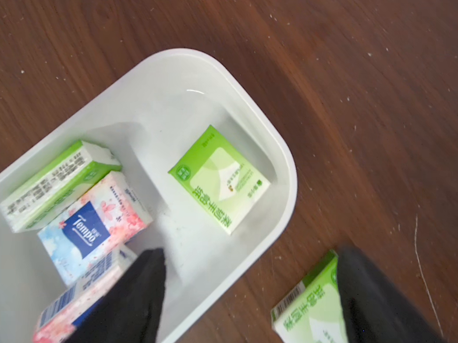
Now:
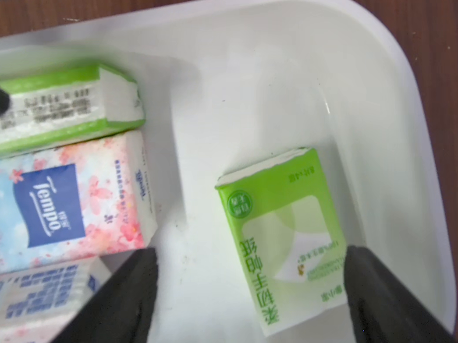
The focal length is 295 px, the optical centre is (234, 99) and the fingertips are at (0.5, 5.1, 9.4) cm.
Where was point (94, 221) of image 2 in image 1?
[112, 224]
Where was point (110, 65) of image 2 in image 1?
[87, 140]
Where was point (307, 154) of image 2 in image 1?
[207, 129]
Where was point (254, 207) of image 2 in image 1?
[191, 170]
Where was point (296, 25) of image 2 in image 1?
[171, 72]
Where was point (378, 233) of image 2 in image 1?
[267, 149]
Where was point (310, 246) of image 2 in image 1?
[229, 173]
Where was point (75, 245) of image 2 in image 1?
[107, 243]
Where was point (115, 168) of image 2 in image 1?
[111, 191]
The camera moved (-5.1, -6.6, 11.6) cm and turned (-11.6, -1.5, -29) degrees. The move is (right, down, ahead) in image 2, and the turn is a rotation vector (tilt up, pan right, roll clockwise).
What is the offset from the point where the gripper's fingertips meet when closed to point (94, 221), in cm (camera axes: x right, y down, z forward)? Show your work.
Match in image 1: (112, 224)
Lens distortion: small
Corrected for the turn = (112, 224) rotated by (11.6, 1.5, 29) degrees = (97, 92)
Disparity in y = 92 - 221 = -129 px
Pixels from centre = 92 - 99 = -7 px
Depth = (focal length * move down - pixels from centre * move ahead) / disparity = (295 * (-6.6) - (-7) * 11.6) / (-129) = (-1947 - (-81.2)) / (-129) = -1865.8 / (-129) = 14.5 cm
Right of the camera ~ -6.9 cm
Down from the camera ~ 5.6 cm
From the fingertips = (right, down, depth) - fingertips = (-6.9, 5.6, 14.5) - (0.5, 5.1, 9.4) = (-7.4, 0.5, 5.1) cm
Between the fingers? no
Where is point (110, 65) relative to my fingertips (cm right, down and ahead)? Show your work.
Match in image 1: (87, 140)
Lens distortion: small, but non-square pixels can throw off triangulation
Estimated depth ~ 13.3 cm
Right of the camera = (x - centre x) * depth / focal length = (110 - 234) * 13.3 / 295 = -5.6 cm
Down from the camera = (y - centre y) * depth / focal length = (65 - 99) * 13.3 / 295 = -1.5 cm
From the fingertips = (right, down, depth) - fingertips = (-5.6, -1.5, 13.3) - (0.5, 5.1, 9.4) = (-6.1, -6.6, 3.9) cm
Between the fingers? no
